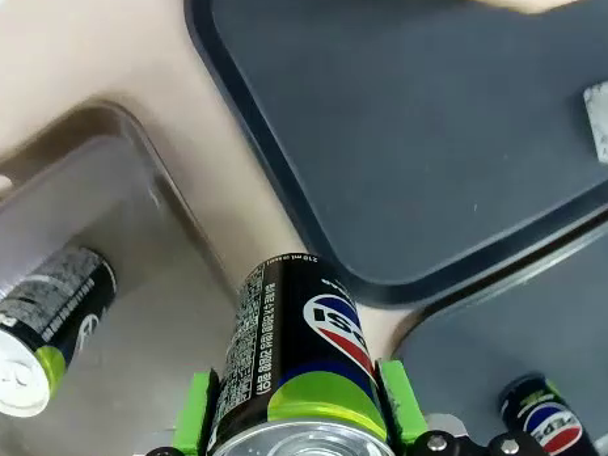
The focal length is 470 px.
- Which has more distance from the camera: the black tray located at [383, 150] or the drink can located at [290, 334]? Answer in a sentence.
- That would be the black tray.
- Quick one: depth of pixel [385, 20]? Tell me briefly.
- Looks like 257 mm.
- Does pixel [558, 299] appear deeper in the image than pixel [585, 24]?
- yes
